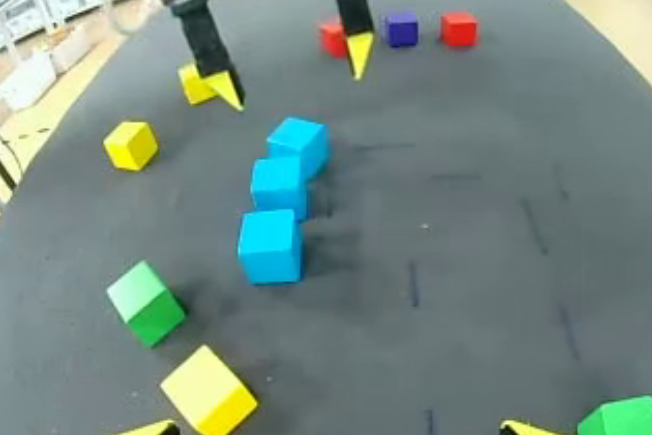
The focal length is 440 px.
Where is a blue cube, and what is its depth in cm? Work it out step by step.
Position in the image: (270, 247)
Edge pixels: (270, 212), (270, 282)
Span in pixels = 282 - 212 = 70 px
Physical span ≈ 4.0 cm
Depth = focal length * physical span / span in pixels = 440 * 4.0 / 70 = 25.1 cm
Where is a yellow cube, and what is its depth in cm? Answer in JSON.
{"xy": [205, 392], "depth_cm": 18.3}
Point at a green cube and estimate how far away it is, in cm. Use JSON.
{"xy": [145, 305], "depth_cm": 21.3}
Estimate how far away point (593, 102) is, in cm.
34.7
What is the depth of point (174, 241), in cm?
27.8
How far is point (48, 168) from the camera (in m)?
0.355
